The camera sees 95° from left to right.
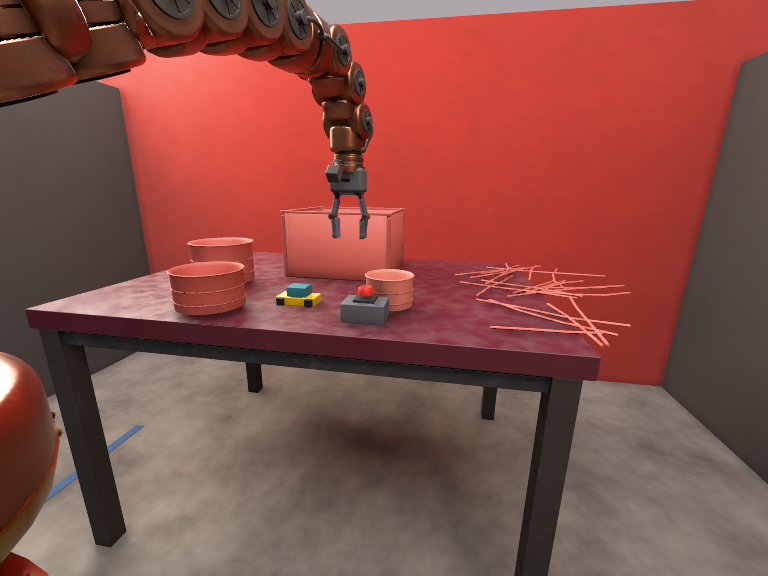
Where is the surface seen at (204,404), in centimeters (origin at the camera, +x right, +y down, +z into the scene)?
(-89.3, 58.0, 175.2)

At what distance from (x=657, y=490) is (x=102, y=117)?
3.167 meters

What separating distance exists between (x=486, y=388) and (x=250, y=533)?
1.075 m

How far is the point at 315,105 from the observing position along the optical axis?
1.906 m

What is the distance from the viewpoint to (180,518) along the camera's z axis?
1145 millimetres

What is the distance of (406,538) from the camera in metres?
1.089

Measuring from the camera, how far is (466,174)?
186.3 cm

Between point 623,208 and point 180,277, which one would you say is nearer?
point 180,277

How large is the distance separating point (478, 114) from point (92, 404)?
1.931 metres

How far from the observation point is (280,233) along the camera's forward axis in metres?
2.132

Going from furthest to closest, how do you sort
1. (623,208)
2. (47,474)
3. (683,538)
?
1. (623,208)
2. (683,538)
3. (47,474)

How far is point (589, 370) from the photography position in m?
0.657

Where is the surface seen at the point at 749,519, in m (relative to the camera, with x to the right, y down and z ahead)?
(1.213, 0.768, 1.169)

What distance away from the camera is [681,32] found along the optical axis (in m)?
1.558

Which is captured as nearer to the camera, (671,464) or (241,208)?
(671,464)

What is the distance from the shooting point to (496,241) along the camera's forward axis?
75.78 inches

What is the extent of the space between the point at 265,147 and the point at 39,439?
2039 millimetres

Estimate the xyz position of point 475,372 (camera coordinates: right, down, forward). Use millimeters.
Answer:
(185, 171, 713)

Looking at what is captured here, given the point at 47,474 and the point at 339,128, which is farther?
the point at 339,128

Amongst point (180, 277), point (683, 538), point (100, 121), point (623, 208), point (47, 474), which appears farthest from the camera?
point (100, 121)

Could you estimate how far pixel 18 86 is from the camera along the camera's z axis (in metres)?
0.233

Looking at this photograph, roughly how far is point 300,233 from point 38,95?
0.908 meters

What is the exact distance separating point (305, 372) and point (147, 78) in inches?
75.90
